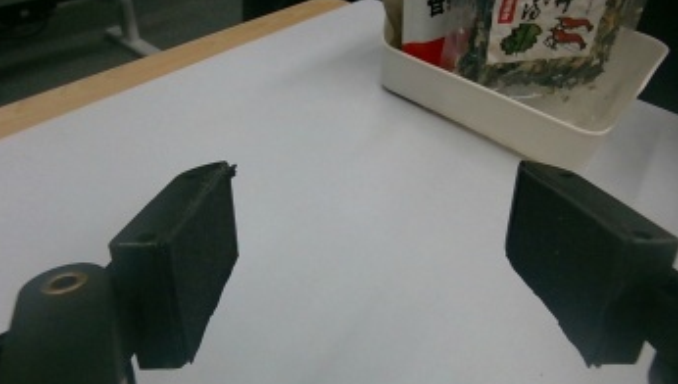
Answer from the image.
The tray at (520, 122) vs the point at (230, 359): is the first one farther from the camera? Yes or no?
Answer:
yes
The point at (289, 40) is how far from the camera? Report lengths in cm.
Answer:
about 51.6 centimetres
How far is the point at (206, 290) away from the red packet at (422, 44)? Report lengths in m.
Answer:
about 0.367 metres
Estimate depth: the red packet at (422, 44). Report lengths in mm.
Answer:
about 401 millimetres
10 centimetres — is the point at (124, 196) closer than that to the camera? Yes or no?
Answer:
no
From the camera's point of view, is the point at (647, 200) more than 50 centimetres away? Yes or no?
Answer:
no
